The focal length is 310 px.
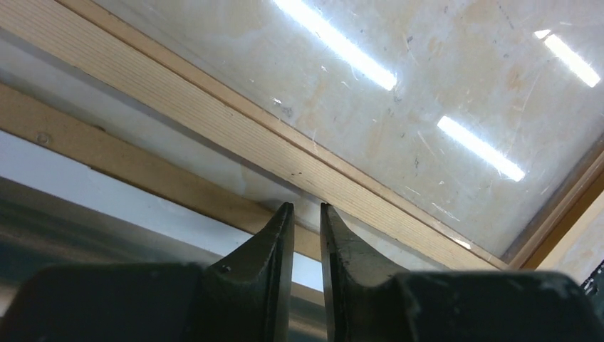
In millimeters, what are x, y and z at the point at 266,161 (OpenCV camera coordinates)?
(-19, -5, 142)

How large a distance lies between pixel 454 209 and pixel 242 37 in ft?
0.514

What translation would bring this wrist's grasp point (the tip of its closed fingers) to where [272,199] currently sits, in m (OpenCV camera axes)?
(-0.017, -0.005, 0.002)

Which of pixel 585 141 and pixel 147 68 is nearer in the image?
pixel 147 68

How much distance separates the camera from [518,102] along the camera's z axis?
0.176 m

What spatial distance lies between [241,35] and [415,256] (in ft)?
0.530

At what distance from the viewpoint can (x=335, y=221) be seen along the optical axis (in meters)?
0.126

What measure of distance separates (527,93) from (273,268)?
17.5 centimetres

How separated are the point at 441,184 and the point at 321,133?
0.273ft

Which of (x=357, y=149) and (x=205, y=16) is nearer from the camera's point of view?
(x=205, y=16)

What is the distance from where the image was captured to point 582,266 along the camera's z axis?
0.258m

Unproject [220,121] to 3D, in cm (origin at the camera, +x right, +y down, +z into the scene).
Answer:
(-3.7, -2.1, 13.0)

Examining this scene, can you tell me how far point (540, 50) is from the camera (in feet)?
0.550

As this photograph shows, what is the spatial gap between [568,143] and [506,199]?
5.4 cm

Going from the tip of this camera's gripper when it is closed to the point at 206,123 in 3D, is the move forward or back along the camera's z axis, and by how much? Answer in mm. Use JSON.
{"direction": "back", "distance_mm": 21}

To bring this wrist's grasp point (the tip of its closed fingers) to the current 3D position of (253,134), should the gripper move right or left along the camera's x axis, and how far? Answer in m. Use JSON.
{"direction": "left", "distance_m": 0.024}

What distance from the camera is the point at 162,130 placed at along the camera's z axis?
0.412 feet

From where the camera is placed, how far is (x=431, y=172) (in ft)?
0.576

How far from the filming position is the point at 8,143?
0.361 ft

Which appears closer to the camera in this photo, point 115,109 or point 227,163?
point 115,109

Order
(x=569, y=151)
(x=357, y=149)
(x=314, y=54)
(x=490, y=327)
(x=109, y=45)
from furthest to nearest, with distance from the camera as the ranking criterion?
1. (x=569, y=151)
2. (x=357, y=149)
3. (x=314, y=54)
4. (x=109, y=45)
5. (x=490, y=327)

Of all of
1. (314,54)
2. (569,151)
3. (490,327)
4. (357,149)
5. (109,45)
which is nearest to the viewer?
(490,327)

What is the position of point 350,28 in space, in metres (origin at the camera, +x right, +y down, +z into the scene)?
(0.019, -0.063, 0.135)

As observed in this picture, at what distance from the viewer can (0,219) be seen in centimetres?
12.1

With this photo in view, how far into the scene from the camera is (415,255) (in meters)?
0.194

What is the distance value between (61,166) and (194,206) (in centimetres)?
5.2

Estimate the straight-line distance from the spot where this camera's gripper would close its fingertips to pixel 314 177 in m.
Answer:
0.017
